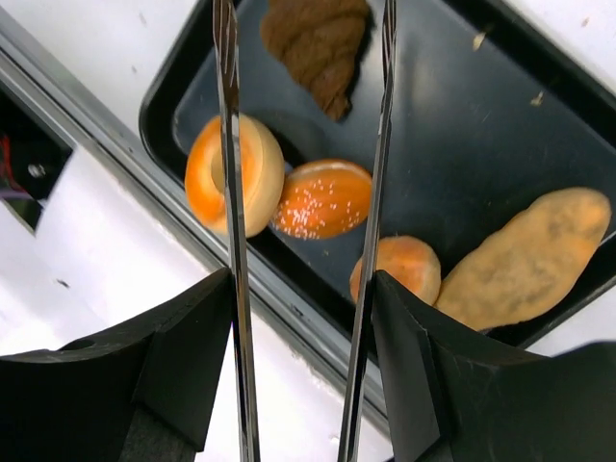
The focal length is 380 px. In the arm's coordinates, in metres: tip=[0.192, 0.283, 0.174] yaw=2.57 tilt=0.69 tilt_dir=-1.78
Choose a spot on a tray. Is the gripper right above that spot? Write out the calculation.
Tray: at (479, 149)
Spot straight below the gripper: (360, 216)
Gap right in the image ≈ 0.076 m
Gap up in the image ≈ 0.046 m
Image right, in the arm's axes = (cos(yaw), sin(yaw)) = (cos(2.57), sin(2.57)) = (-0.841, 0.541)
Image up, in the arm's axes = (-sin(yaw), cos(yaw)) = (-0.541, -0.841)
Move = gap right × image right + gap up × image up = 0.076 × (-0.841, 0.541) + 0.046 × (-0.541, -0.841) = (-0.089, 0.002) m
New position = tip + move = (0.192, 0.283) + (-0.089, 0.002) = (0.103, 0.285) m
Distance to move = √((-0.089)² + 0.002²) = 0.089 m
Lined up (within 0.02 m)? 0.089 ≥ 0.02, so no
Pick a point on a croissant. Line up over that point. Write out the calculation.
Croissant: at (313, 36)
Spot straight below the gripper: (360, 216)
Gap right in the image ≈ -0.031 m
Gap up in the image ≈ 0.117 m
Image right, in the arm's axes = (cos(yaw), sin(yaw)) = (cos(2.57), sin(2.57)) = (-0.841, 0.541)
Image up, in the arm's axes = (-sin(yaw), cos(yaw)) = (-0.541, -0.841)
Move = gap right × image right + gap up × image up = -0.031 × (-0.841, 0.541) + 0.117 × (-0.541, -0.841) = (-0.037, -0.115) m
New position = tip + move = (0.192, 0.283) + (-0.037, -0.115) = (0.155, 0.168) m
Distance to move = √((-0.037)² + (-0.115)²) = 0.121 m
Already lined up (within 0.02 m)? 0.121 ≥ 0.02, so no
